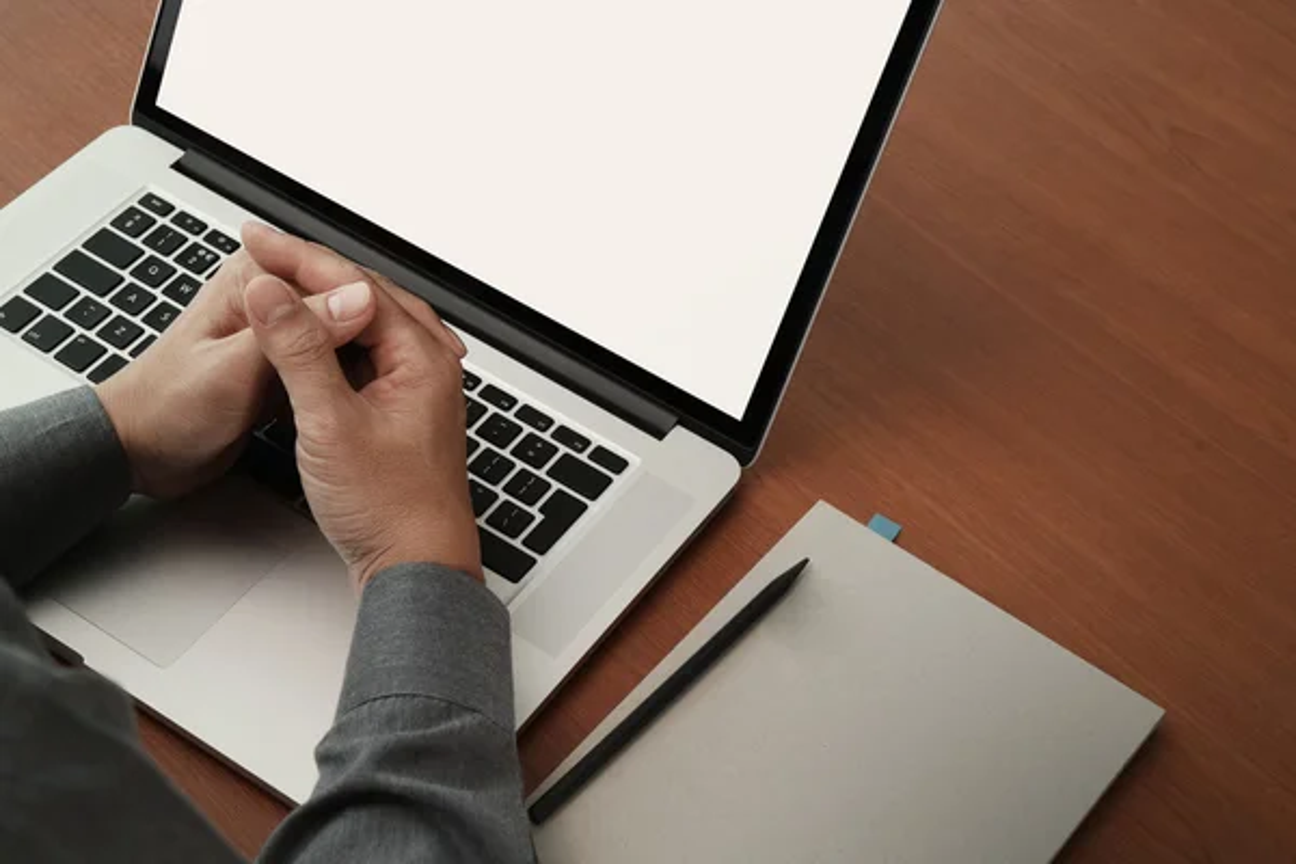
The depth of the black pencil is 106.2cm.
The depth of the laptop hinge is 118.6cm.
The depth of the laptop trackpad is 108.2cm.
The depth of the suit jacket cuff at (430, 642) is 101.4cm.
The depth of the surface at (1057, 251) is 124.3cm.
